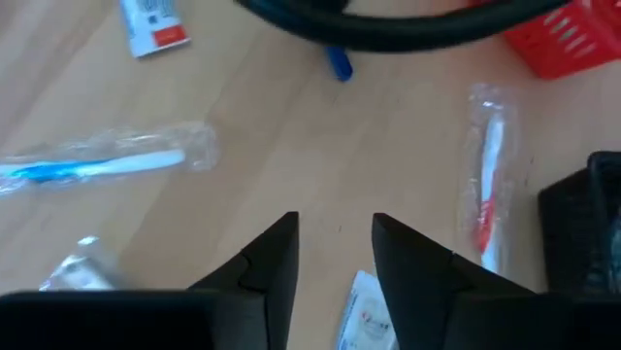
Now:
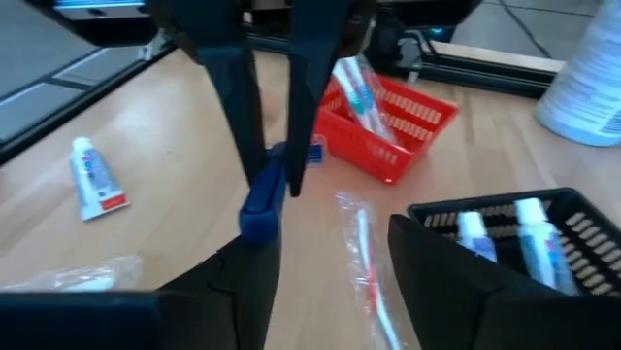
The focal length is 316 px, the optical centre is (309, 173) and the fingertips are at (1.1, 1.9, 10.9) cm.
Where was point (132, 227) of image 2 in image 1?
[198, 76]
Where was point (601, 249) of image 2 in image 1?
out of view
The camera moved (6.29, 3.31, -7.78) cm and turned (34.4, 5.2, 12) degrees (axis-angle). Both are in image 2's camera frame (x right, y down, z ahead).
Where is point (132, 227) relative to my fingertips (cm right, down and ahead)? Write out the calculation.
Same point in image 1: (198, 76)
Lens distortion: small
With the camera's turn undone = (198, 76) rotated by (-34.4, -5.2, -12) degrees = (163, 301)
Shift in y = 301 − 227 = 74 px
Pixels from centre = 301 − 173 = 128 px
Depth = (focal length × move down − pixels from centre × move ahead) / shift = (316 × 3.31 − 128 × (-7.78)) / 74 = (1045.96 − (-995.84)) / 74 = 2041.8 / 74 = 27.6 cm
Right of the camera = (x − centre x) × depth / focal length = (132 − 309) × 27.6 / 316 = -15.5 cm
Down from the camera = (y − centre y) × depth / focal length = (227 − 173) × 27.6 / 316 = 4.7 cm
Offset = (right, down, depth) − fingertips = (-15.5, 4.7, 27.6) − (1.1, 1.9, 10.9) = (-16.6, 2.8, 16.7) cm
Between the fingers? no
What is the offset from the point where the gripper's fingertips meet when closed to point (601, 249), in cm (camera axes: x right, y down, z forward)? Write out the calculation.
Same point in image 1: out of view, so can't triangulate
Depth by eye ≈ 23.8 cm
Right of the camera ≈ 22.3 cm
Down from the camera ≈ 5.8 cm
Offset = (right, down, depth) − fingertips = (22.3, 5.8, 23.8) − (1.1, 1.9, 10.9) = (21.2, 3.9, 12.9) cm
Between the fingers? no
